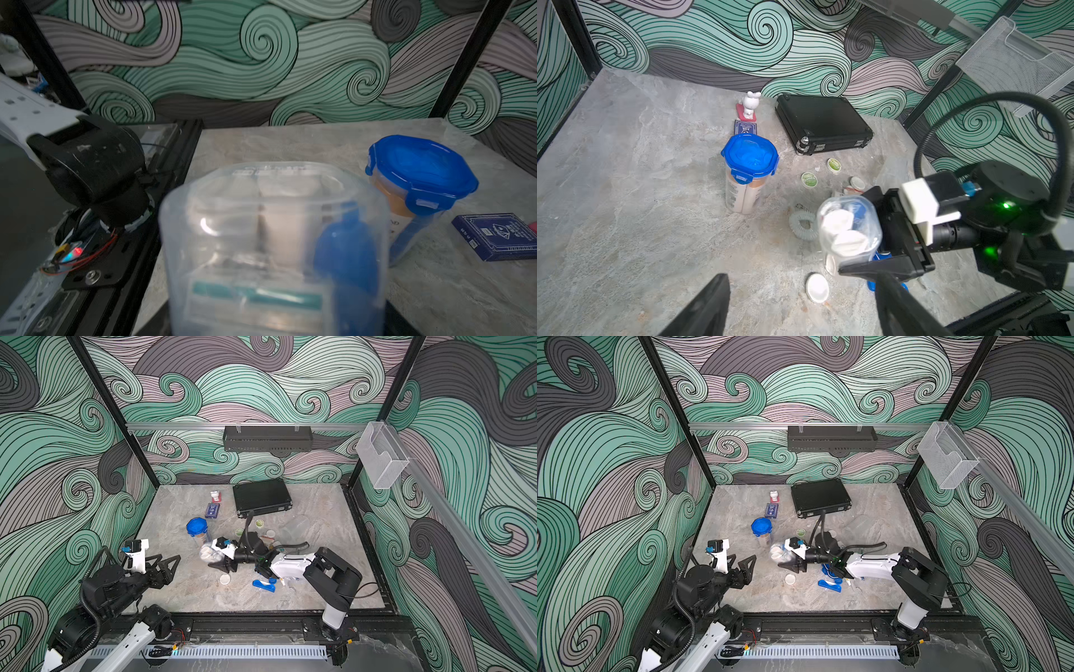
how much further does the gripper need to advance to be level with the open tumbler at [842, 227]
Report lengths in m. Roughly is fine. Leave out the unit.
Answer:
0.09
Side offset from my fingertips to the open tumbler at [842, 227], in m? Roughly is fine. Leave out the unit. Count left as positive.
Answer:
-0.04
